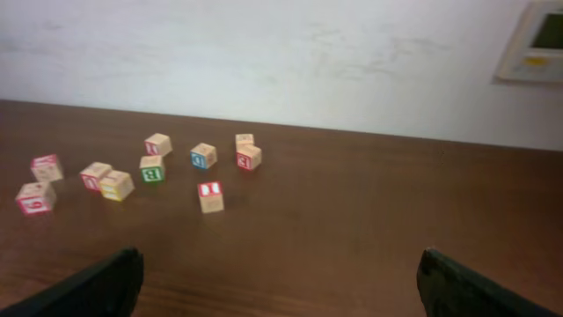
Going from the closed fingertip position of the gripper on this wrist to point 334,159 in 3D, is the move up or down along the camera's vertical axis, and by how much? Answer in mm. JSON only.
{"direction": "up", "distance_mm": 31}

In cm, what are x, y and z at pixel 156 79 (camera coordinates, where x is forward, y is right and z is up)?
(61.4, -26.5, 16.8)

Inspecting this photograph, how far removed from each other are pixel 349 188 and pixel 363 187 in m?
0.025

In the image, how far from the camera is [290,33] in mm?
530

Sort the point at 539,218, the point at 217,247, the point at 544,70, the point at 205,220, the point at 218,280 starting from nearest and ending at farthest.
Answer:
the point at 218,280, the point at 217,247, the point at 205,220, the point at 539,218, the point at 544,70

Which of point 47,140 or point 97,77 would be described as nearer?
point 47,140

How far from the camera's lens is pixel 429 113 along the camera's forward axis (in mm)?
582

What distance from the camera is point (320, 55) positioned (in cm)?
54.4

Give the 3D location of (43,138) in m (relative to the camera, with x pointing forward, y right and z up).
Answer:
(0.545, -0.454, 0.036)

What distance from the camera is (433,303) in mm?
86

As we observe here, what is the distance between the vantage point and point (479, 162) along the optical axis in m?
0.542

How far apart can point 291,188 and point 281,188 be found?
0.017 metres

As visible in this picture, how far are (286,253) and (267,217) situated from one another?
0.063 m

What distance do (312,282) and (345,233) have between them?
0.088m

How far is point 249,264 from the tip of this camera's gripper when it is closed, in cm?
26.0

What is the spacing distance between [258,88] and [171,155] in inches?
8.73

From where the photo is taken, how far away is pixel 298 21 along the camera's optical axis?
1.695 ft

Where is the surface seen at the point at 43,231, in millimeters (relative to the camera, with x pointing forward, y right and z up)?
(363, -303, -95)

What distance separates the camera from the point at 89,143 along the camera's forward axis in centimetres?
53.9

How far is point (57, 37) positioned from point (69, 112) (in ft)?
0.515

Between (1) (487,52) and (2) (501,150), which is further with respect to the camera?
(2) (501,150)

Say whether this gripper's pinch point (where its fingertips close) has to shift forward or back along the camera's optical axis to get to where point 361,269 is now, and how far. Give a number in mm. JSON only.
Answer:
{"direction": "forward", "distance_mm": 242}

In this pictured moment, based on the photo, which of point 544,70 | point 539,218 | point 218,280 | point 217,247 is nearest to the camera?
point 218,280

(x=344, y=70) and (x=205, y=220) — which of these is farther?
(x=344, y=70)

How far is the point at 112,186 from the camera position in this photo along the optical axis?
401mm

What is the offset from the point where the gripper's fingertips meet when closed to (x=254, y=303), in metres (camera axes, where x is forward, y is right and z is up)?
(0.202, -0.025, -0.117)

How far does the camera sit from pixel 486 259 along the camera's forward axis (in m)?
0.356
